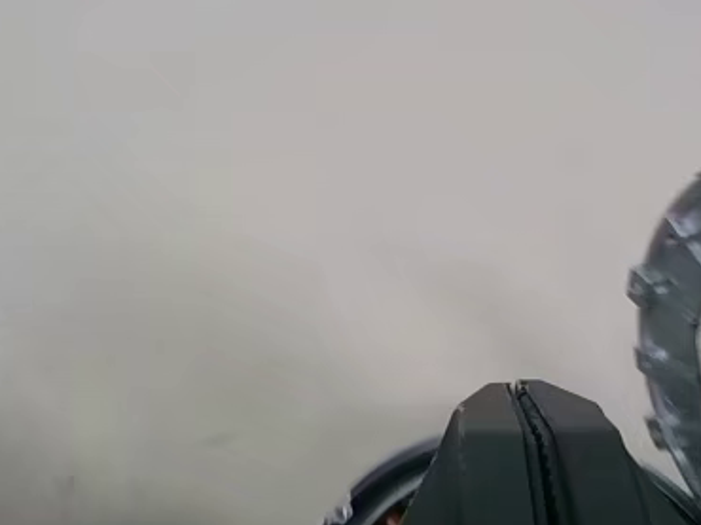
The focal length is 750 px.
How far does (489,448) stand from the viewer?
73 mm

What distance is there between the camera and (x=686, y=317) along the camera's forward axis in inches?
4.99

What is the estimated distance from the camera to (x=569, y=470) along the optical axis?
0.068m

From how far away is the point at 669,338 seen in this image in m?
0.132

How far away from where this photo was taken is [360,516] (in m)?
0.150

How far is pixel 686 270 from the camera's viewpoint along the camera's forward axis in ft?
0.407

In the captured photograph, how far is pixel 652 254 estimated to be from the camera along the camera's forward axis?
130mm

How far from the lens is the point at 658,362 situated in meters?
0.135
